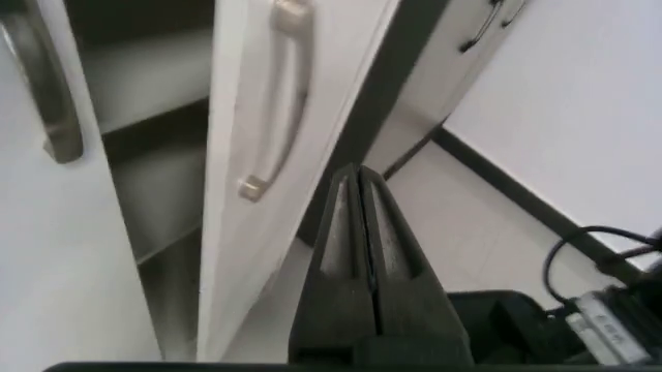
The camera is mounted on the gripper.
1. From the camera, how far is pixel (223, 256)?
Pixel (223, 256) sits about 0.220 m away.
